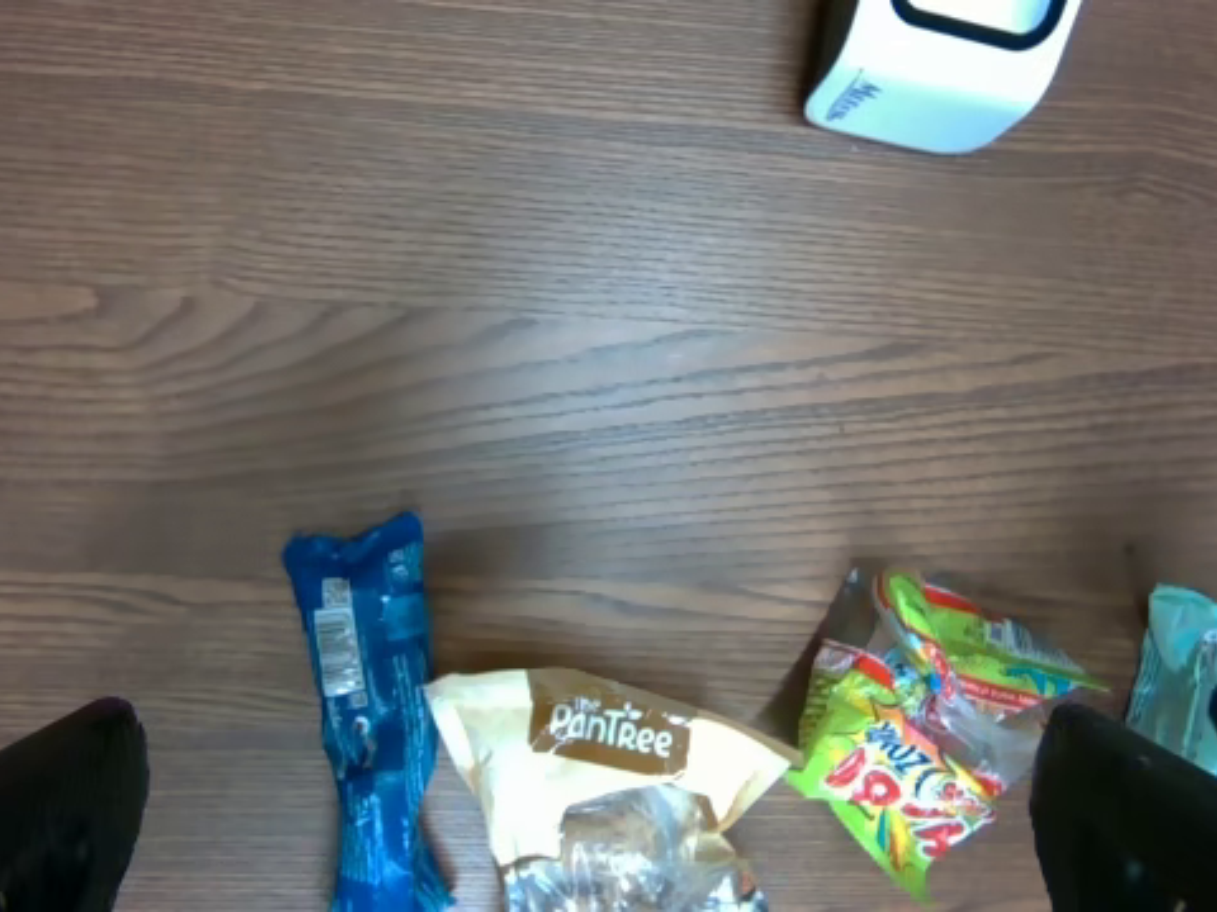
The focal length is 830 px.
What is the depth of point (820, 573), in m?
0.40
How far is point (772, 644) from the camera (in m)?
0.40
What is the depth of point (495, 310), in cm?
37.2
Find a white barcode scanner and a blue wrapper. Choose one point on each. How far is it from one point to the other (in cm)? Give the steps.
White barcode scanner: pixel (936, 67), depth ≈ 32.8 cm
Blue wrapper: pixel (358, 573), depth ≈ 34.9 cm
Offset in the image plane ≈ 31.4 cm
Depth offset = 34.9 - 32.8 = 2.1 cm
Total distance = √(offset in the image plane² + depth offset²) = √(31.4² + 2.1²) = 31.5 cm
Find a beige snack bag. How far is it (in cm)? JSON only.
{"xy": [612, 773], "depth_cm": 34.5}
